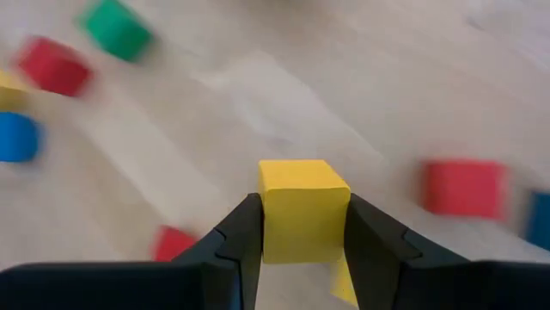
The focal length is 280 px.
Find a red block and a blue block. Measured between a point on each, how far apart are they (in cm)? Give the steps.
Red block: pixel (50, 63), depth: about 19.5 cm
Blue block: pixel (20, 132), depth: about 21.5 cm
Offset in the image plane: about 6.1 cm
Depth offset = 21.5 - 19.5 = 2.0 cm
Total distance = sqrt(offset in the image plane^2 + depth offset^2) = sqrt(6.1^2 + 2.0^2) = 6.4 cm
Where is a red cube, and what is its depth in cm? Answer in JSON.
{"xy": [176, 241], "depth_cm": 18.3}
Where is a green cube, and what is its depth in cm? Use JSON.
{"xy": [112, 22], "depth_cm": 18.6}
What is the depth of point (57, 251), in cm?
22.9
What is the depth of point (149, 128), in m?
0.212
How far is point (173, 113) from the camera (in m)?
0.208
